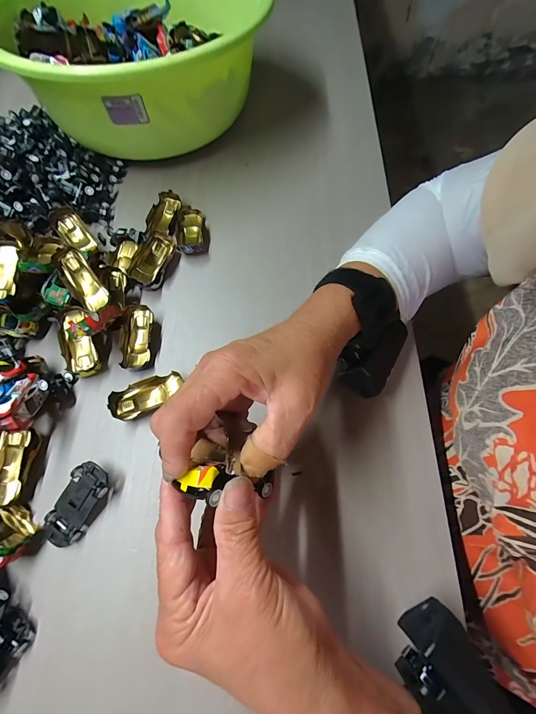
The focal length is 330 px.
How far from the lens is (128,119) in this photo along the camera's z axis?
35.1 cm

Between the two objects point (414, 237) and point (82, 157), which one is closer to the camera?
point (414, 237)

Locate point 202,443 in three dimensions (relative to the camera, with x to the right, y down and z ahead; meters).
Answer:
(-0.040, 0.053, 0.199)

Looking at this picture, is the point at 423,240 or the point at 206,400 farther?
the point at 423,240

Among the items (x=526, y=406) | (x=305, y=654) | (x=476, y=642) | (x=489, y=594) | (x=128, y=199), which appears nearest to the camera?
(x=305, y=654)

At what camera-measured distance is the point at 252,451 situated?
0.588 ft

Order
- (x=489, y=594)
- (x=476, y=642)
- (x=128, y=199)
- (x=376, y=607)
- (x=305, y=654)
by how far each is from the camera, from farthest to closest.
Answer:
(x=128, y=199)
(x=476, y=642)
(x=489, y=594)
(x=376, y=607)
(x=305, y=654)

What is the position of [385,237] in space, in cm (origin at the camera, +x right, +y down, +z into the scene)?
(9.7, -9.8, 26.9)

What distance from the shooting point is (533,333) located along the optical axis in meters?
0.207

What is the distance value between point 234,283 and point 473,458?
0.879 feet

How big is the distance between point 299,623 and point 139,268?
0.326 metres

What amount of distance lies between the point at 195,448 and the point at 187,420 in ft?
0.133

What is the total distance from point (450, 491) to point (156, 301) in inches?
13.21

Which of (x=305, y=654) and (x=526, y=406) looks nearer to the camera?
(x=305, y=654)

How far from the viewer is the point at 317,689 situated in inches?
5.77

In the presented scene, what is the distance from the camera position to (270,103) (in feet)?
1.602

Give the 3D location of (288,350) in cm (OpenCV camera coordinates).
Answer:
(1.2, -0.4, 18.8)

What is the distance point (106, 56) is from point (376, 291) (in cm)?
37.9

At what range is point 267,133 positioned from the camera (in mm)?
487

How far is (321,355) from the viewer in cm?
19.5

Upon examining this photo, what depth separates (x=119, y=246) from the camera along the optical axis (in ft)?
1.184

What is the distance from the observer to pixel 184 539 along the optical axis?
0.172 meters

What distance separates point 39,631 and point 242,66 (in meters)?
0.579
